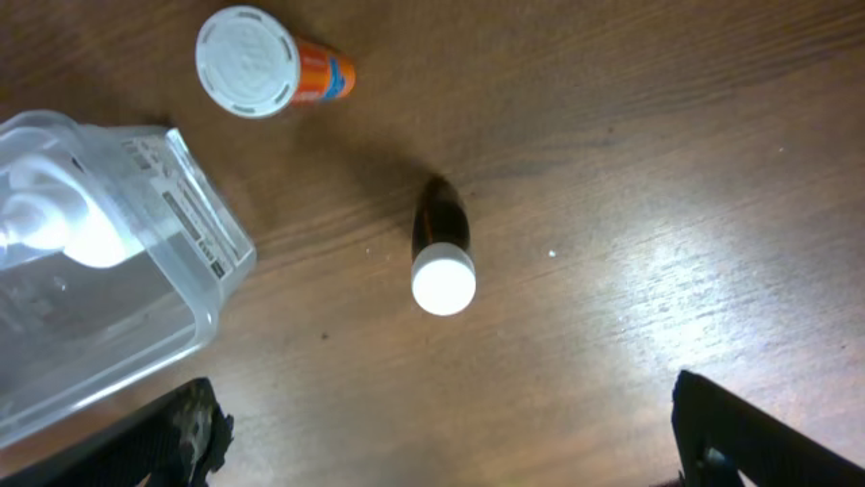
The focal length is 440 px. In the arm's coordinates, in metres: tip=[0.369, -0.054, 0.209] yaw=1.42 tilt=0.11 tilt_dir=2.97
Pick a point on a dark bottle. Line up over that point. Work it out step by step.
Dark bottle: at (442, 265)
Where the gripper would land: (429, 231)
Gap right in the picture ≈ 0.006 m
Gap up in the picture ≈ -0.009 m
Picture right, in the arm's axes = (cos(yaw), sin(yaw)) = (cos(1.42), sin(1.42)) = (0.150, 0.989)
Picture up, in the arm's axes = (-sin(yaw), cos(yaw)) = (-0.989, 0.150)
Move = gap right × picture right + gap up × picture up = 0.006 × (0.150, 0.989) + (-0.009) × (-0.989, 0.150) = (0.010, 0.005) m
Goal = tip + move = (0.369, -0.054) + (0.010, 0.005) = (0.379, -0.049) m
Length of the move = √(0.010² + 0.005²) = 0.011 m
Already lined up (within 0.02 m)? 0.011 < 0.02, so yes
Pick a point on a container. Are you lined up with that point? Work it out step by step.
Container: at (127, 250)
Where the gripper would land: (429, 231)
Gap right in the picture ≈ -0.148 m
Gap up in the picture ≈ -0.008 m
Picture right, in the arm's axes = (cos(yaw), sin(yaw)) = (cos(1.42), sin(1.42)) = (0.150, 0.989)
Picture up, in the arm's axes = (-sin(yaw), cos(yaw)) = (-0.989, 0.150)
Move = gap right × picture right + gap up × picture up = -0.148 × (0.150, 0.989) + (-0.008) × (-0.989, 0.150) = (-0.014, -0.148) m
Goal = tip + move = (0.369, -0.054) + (-0.014, -0.148) = (0.355, -0.202) m
Length of the move = √((-0.014)² + (-0.148)²) = 0.149 m
Lined up (within 0.02 m)? 0.149 ≥ 0.02, so no
